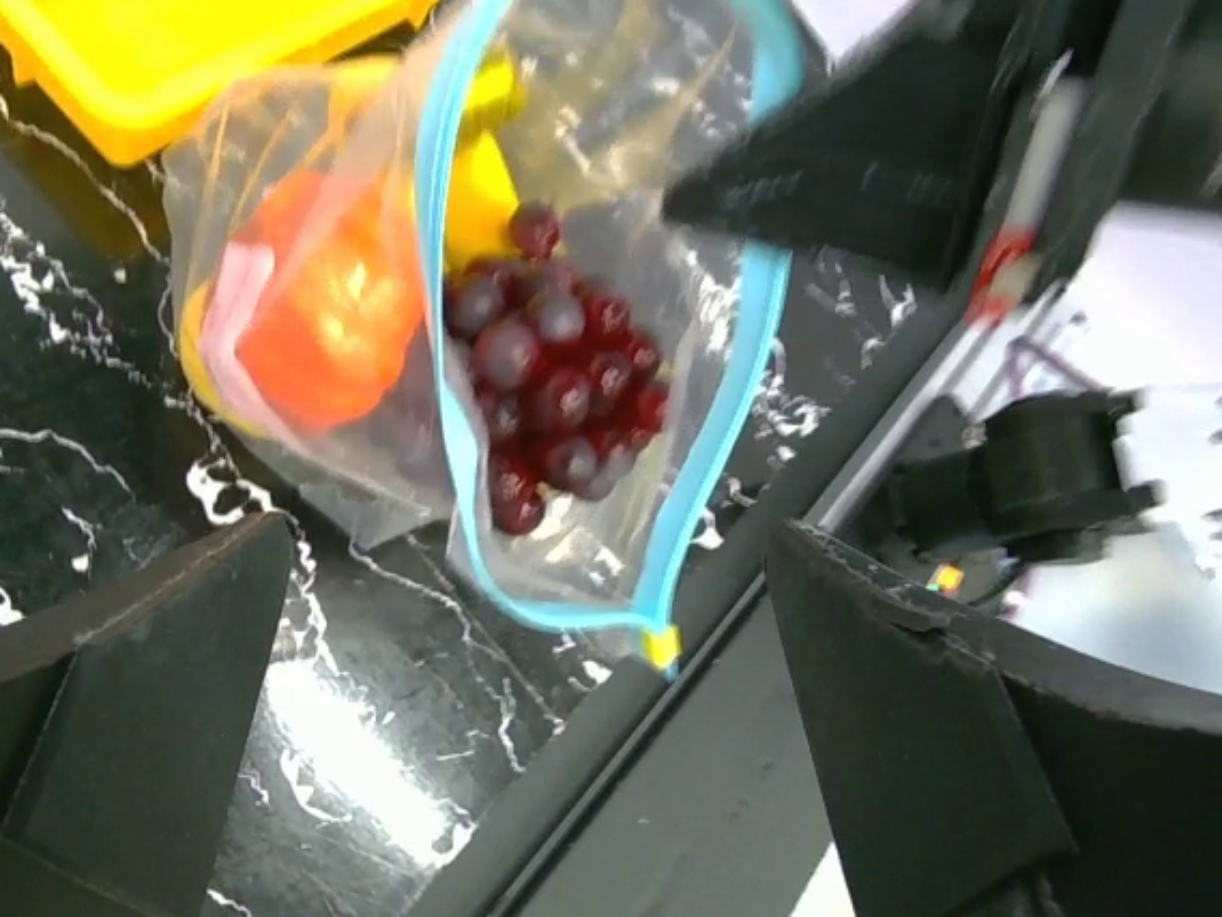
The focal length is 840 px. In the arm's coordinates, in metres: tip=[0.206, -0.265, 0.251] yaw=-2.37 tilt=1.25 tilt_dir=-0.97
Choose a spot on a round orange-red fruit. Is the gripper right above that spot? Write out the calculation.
Round orange-red fruit: at (329, 314)
Going straight down, the gripper lands at: (276, 651)
Offset right in the picture ≈ -0.023 m, ignoring height (the point only appears right of the landing spot because of the viewpoint)
Offset up in the picture ≈ 0.081 m
Picture right, in the arm's axes = (cos(yaw), sin(yaw)) = (cos(-2.37), sin(-2.37)) = (-0.717, -0.697)
Picture up, in the arm's axes = (-sin(yaw), cos(yaw)) = (0.697, -0.717)
Move = offset right × picture right + offset up × picture up = -0.023 × (-0.717, -0.697) + 0.081 × (0.697, -0.717) = (0.073, -0.042) m
Goal = tip + move = (0.206, -0.265) + (0.073, -0.042) = (0.279, -0.307) m
Length of the move = √(0.073² + (-0.042)²) = 0.084 m
Lined up (within 0.02 m)? 0.084 ≥ 0.02, so no
